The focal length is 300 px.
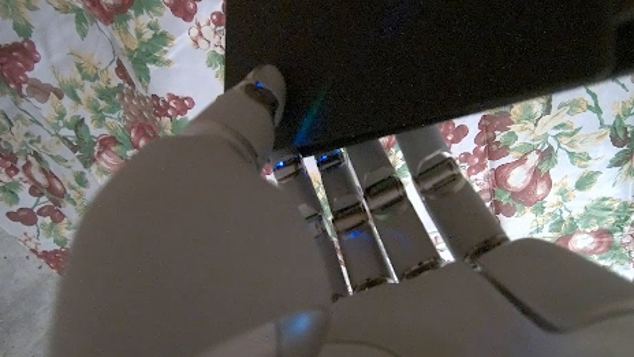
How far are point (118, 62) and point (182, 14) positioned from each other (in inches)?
6.10

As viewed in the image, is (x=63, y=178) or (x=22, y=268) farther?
(x=22, y=268)

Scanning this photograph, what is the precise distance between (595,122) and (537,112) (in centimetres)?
8.2

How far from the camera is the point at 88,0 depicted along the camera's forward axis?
47.1 centimetres

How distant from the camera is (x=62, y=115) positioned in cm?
57.4

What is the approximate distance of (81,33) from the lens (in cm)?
52.0

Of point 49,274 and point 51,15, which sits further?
point 49,274

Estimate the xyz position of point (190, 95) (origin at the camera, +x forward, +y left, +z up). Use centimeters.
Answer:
(50.7, 20.0, 12.0)

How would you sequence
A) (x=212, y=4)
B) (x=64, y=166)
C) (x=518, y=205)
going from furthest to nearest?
(x=64, y=166) > (x=518, y=205) > (x=212, y=4)

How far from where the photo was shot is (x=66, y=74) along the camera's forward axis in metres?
0.55

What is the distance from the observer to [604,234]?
497mm

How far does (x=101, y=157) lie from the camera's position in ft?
1.98

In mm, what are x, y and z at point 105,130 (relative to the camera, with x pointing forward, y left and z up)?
(585, 386, 78)

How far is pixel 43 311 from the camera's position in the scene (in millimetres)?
765

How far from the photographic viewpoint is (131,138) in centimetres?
59.2

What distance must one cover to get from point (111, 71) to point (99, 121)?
0.10 meters

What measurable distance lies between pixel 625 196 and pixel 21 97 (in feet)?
3.35
